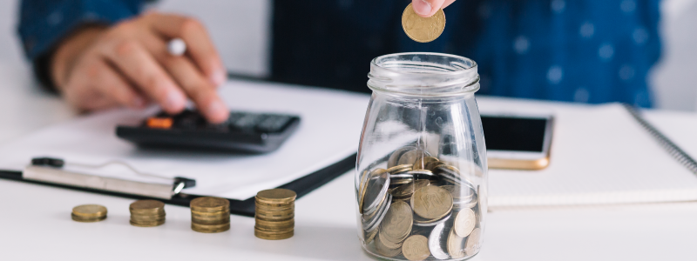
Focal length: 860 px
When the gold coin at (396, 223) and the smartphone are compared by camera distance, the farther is the smartphone.
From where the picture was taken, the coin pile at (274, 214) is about 49 centimeters away.
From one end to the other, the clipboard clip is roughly 11 centimeters.
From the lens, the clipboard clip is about 56 centimeters away.
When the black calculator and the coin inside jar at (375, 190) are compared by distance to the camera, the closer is the coin inside jar.
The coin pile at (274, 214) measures 2 centimeters across.
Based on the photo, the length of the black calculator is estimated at 13 centimeters.
